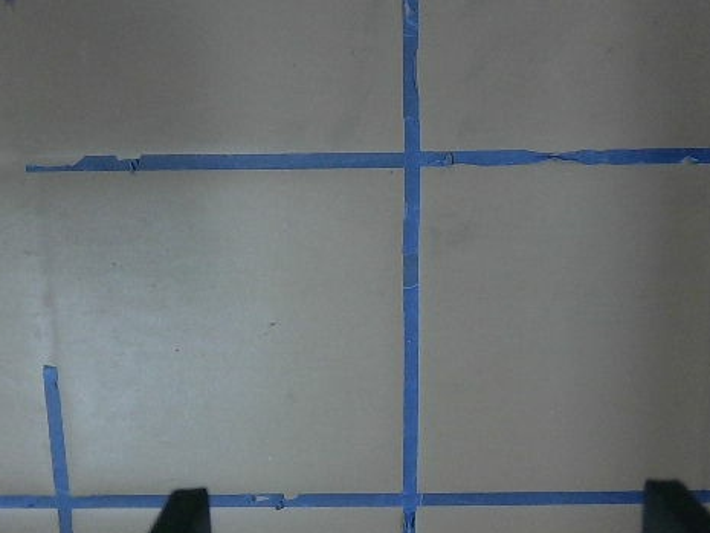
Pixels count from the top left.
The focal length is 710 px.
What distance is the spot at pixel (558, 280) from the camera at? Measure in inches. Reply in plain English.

Around 18.7in.

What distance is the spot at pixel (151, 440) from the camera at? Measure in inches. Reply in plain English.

Around 19.9in.

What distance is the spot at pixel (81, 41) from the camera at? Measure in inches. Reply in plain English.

Around 17.5in.

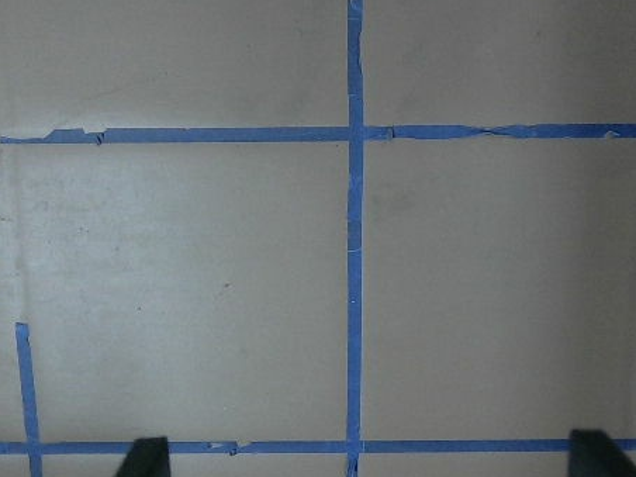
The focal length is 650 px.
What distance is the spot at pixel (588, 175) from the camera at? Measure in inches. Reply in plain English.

Around 18.3in.

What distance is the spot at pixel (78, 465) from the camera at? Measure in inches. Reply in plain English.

Around 20.3in.

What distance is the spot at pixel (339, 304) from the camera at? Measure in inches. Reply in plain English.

Around 19.2in.

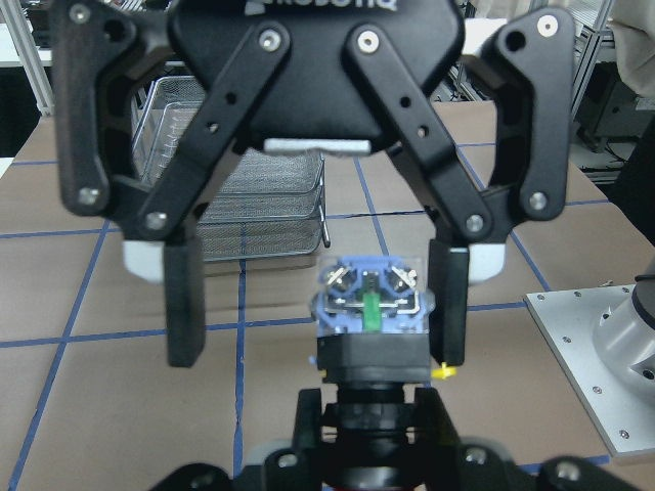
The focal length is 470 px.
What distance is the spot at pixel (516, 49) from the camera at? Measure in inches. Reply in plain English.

Around 5.2in.

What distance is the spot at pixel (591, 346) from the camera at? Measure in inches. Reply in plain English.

Around 26.0in.

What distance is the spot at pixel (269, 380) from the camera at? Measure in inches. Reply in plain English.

Around 24.2in.

